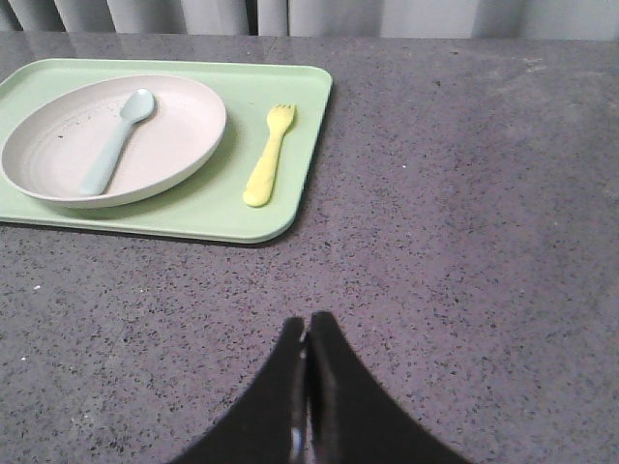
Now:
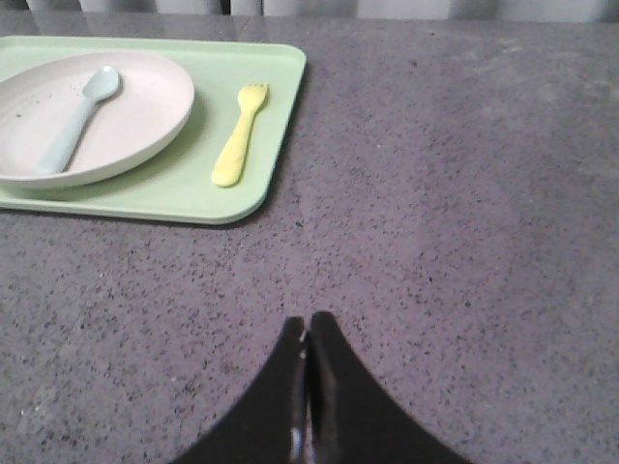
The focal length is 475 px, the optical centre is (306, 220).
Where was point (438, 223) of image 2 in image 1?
[463, 244]
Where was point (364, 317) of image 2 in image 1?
[391, 336]
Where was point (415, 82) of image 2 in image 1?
[439, 102]
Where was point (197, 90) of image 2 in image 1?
[228, 112]
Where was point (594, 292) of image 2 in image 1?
[618, 315]
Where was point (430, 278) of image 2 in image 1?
[456, 299]
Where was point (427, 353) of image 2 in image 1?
[453, 373]
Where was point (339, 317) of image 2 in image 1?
[368, 336]
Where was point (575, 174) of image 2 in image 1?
[600, 196]
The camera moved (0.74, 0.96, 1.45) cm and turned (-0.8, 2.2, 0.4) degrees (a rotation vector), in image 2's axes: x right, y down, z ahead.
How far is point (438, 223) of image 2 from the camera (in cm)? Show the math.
Match in image 1: (463, 244)
Lens distortion: small
Without the rotation = (463, 244) rotated by (0.8, -2.2, -0.4) degrees = (443, 236)
Parallax in y = 236 - 223 = 13 px
Pixels from centre = 236 - 220 = 16 px
Depth = (focal length · move down - pixels from centre · move ahead) / parallax = (475 · 0.96 - 16 · 1.45) / 13 = (456 - 23.2) / 13 = 432.8 / 13 = 33.3 cm
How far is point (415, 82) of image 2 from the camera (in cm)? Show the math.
Match in image 1: (439, 102)
Lens distortion: small
Without the rotation = (439, 102) rotated by (0.8, -2.2, -0.4) degrees = (419, 95)
Parallax in y = 95 - 82 = 13 px
Pixels from centre = 95 - 220 = -125 px
Depth = (focal length · move down - pixels from centre · move ahead) / parallax = (475 · 0.96 - (-125) · 1.45) / 13 = (456 - (-181.25)) / 13 = 637.25 / 13 = 49.0 cm
